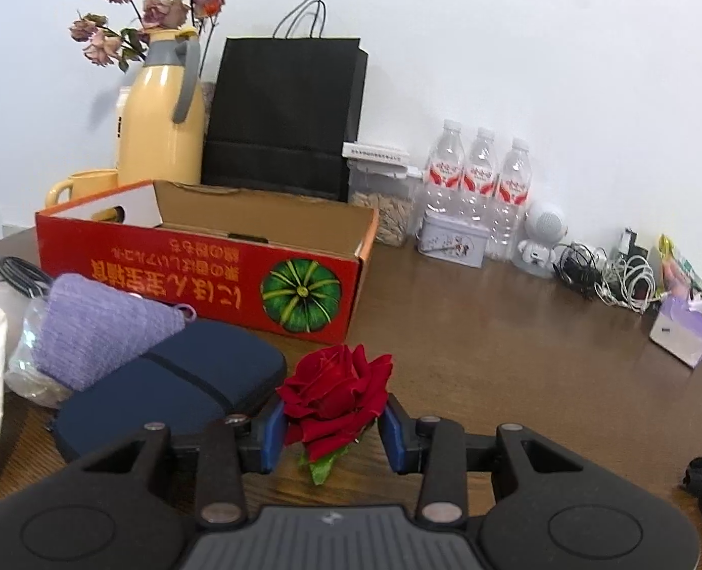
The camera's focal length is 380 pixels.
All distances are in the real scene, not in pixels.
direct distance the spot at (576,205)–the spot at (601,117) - 7.5in
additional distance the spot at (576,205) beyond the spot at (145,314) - 16.5in
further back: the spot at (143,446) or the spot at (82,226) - The spot at (82,226)
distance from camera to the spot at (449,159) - 24.2in
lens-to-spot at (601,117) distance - 21.8in
